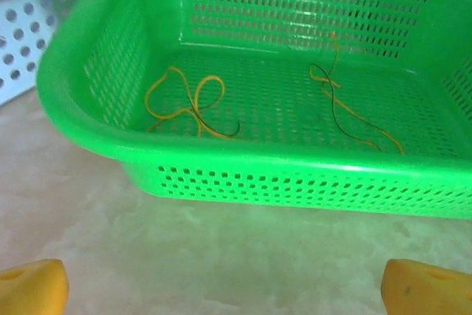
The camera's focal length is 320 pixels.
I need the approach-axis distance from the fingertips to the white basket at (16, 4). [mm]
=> About 194 mm.
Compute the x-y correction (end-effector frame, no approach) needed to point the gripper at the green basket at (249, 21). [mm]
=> 27 mm right, then 53 mm up.
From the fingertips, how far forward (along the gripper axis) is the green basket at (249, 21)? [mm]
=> About 296 mm.
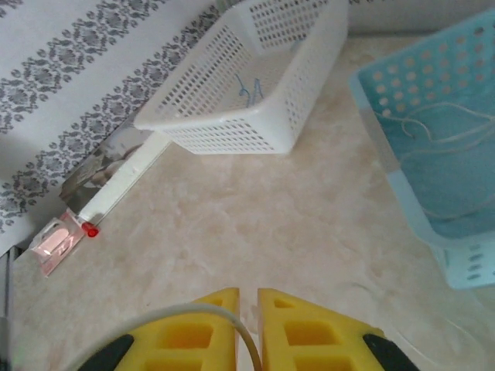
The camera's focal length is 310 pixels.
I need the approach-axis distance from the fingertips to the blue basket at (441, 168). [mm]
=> About 192 mm.
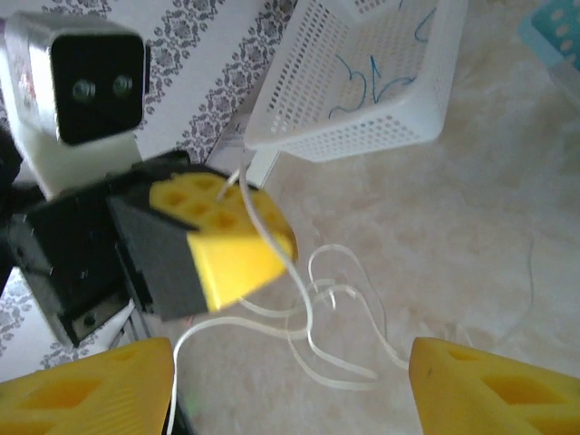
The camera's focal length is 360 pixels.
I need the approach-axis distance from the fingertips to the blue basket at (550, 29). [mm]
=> About 246 mm.
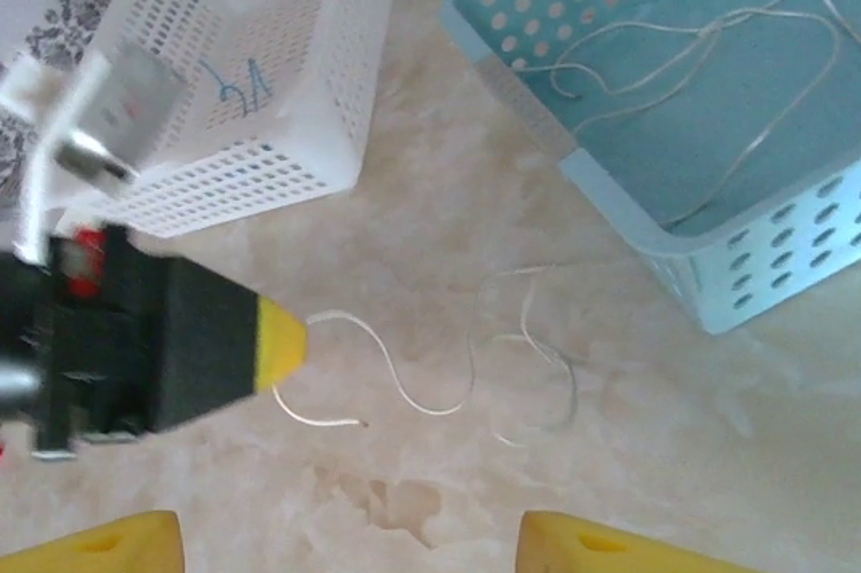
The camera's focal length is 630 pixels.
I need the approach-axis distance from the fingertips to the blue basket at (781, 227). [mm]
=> About 126 mm.
